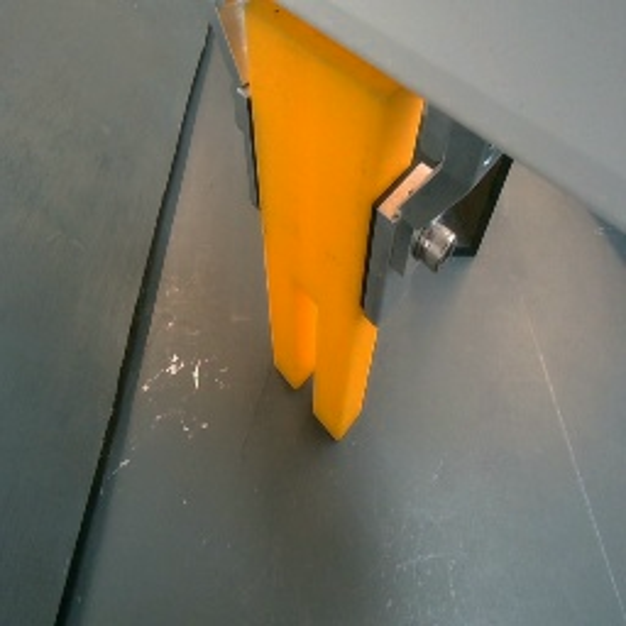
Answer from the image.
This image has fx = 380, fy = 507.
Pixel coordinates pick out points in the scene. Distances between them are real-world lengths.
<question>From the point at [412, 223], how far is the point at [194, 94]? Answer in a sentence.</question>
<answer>Measured point to point, the point at [412, 223] and the point at [194, 94] are 309 millimetres apart.</answer>
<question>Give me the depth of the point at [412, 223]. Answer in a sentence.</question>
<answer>The distance from the camera to the point at [412, 223] is 114 millimetres.</answer>
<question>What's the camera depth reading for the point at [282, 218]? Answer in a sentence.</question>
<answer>From where the picture was taken, the point at [282, 218] is about 152 millimetres away.</answer>
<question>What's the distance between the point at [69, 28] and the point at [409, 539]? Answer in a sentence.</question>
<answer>Measured point to point, the point at [69, 28] and the point at [409, 539] are 327 millimetres apart.</answer>
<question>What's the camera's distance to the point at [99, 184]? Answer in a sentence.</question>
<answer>The distance between the lens and the point at [99, 184] is 241 millimetres.</answer>
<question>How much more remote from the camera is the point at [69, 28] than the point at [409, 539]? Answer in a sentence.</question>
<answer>The offset in depth of the point at [69, 28] relative to the point at [409, 539] is 80 millimetres.</answer>
